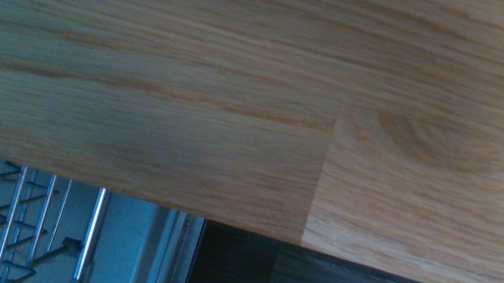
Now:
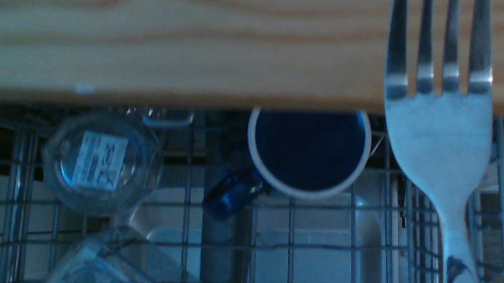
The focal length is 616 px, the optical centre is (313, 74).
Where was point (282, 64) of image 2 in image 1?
out of view
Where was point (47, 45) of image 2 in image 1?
out of view
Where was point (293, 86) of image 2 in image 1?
out of view
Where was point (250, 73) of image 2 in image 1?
out of view
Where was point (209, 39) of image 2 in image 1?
out of view
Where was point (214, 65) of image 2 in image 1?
out of view
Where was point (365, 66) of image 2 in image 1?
out of view
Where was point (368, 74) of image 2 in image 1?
out of view
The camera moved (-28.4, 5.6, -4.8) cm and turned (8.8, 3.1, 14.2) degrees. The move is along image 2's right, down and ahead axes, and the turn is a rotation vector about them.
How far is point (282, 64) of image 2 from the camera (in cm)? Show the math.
Match in image 1: out of view, so can't triangulate
Estimated depth ≈ 23.8 cm
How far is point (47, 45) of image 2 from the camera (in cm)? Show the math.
Match in image 1: out of view, so can't triangulate
Estimated depth ≈ 23.7 cm
